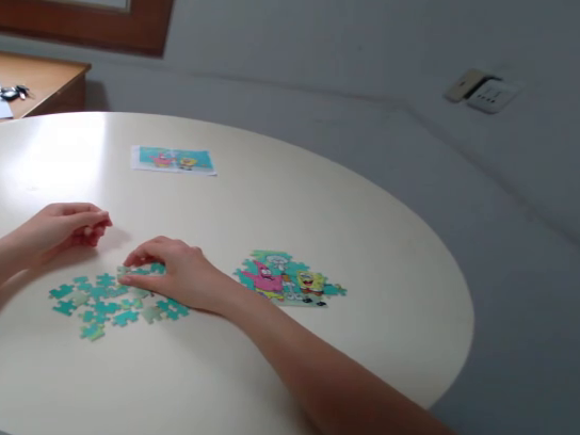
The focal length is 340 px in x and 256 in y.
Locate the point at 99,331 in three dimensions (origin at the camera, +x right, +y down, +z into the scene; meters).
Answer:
(-0.155, 0.133, 0.256)

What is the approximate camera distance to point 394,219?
678 mm

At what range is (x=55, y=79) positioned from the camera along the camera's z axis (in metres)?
0.810

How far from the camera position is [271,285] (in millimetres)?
398

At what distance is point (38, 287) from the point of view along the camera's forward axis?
0.864 feet

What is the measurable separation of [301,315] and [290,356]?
4.01 inches

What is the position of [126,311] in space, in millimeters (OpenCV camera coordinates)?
(-142, 118, 287)

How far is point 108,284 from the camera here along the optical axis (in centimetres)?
30.4

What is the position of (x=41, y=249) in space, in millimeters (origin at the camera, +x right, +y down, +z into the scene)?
(-210, 35, 250)

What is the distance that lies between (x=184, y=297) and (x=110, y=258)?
0.362 ft

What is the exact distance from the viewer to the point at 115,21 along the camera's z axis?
101.3cm

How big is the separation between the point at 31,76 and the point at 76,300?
0.938 m

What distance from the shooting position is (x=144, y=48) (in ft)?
3.667

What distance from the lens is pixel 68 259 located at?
1.005 feet

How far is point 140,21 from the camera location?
1.050 m
